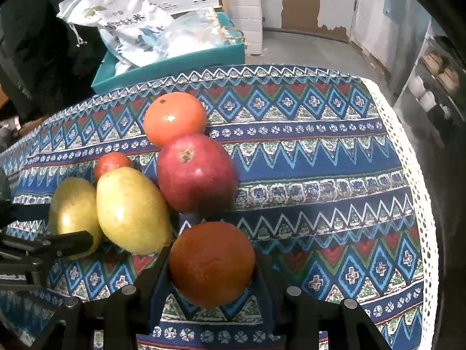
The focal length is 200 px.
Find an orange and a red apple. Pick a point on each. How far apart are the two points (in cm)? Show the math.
Orange: pixel (211, 258), depth ≈ 8.9 cm
Red apple: pixel (197, 177), depth ≈ 14.3 cm
Gap across the image ≈ 4.5 cm
Depth gap = 14.3 - 8.9 = 5.4 cm
Straight-line distance = √(gap across the image² + depth gap²) = √(4.5² + 5.4²) = 7.0 cm
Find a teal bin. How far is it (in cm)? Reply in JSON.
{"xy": [106, 82], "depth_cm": 33.0}
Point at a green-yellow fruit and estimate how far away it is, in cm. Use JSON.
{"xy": [132, 209], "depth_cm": 13.9}
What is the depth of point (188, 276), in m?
0.090
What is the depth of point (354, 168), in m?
0.168
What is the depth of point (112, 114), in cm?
24.5
